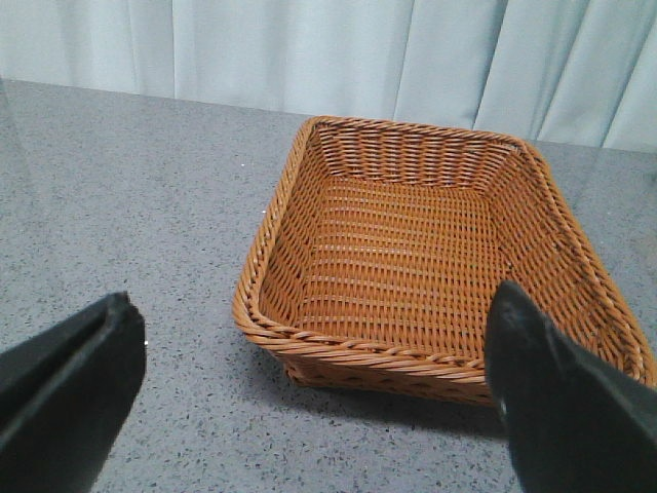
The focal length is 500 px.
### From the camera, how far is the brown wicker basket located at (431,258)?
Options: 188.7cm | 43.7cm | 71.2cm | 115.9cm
43.7cm

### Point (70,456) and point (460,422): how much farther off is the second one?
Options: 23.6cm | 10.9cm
23.6cm

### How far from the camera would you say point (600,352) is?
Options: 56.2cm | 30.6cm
30.6cm

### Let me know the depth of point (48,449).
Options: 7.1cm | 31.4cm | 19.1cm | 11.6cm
7.1cm

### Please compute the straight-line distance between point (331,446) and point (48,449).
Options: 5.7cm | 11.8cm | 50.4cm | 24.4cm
24.4cm

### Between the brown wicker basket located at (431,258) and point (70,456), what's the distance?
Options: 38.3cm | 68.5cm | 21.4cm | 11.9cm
38.3cm

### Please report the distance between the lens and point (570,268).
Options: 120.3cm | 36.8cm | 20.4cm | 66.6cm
36.8cm

